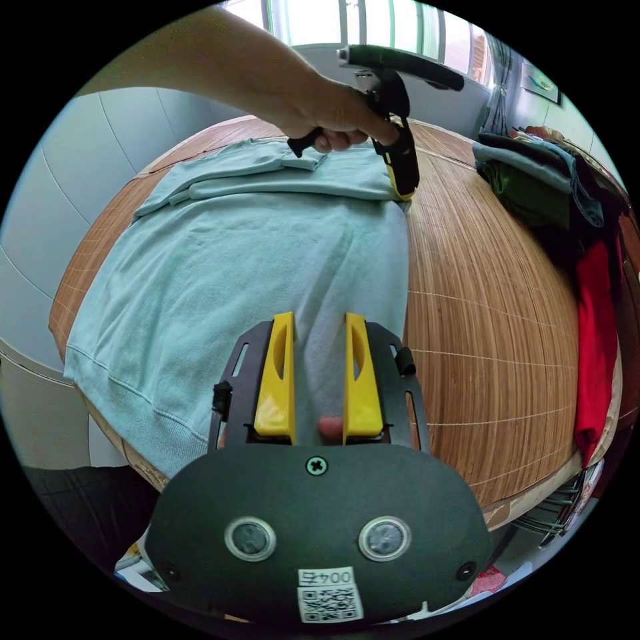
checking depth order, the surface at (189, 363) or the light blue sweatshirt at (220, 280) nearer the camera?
The surface at (189, 363)
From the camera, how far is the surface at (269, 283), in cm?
18.7 centimetres
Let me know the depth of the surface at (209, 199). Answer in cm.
24.2 centimetres
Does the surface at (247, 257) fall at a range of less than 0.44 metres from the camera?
Yes
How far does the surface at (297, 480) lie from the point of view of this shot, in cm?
4.2 centimetres
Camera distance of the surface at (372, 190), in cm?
22.3 centimetres
